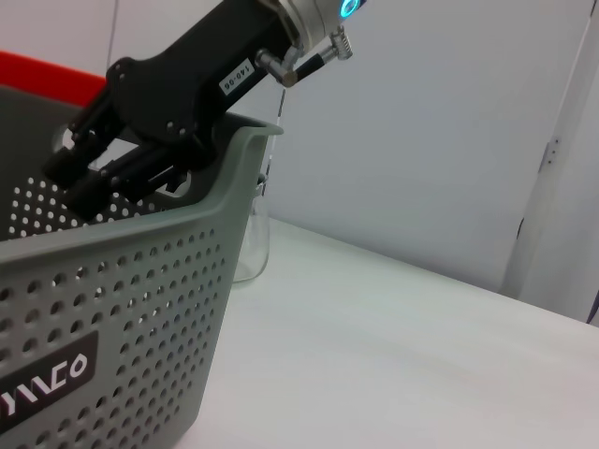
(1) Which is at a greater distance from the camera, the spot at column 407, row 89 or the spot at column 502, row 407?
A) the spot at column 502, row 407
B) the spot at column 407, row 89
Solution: B)
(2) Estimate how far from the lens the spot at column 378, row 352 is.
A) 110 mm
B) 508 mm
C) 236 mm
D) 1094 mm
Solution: B)
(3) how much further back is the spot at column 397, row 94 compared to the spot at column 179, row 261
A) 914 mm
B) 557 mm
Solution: B)
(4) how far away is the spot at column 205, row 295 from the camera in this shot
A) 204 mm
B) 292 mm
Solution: B)
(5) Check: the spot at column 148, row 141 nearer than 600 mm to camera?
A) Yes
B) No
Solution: A)
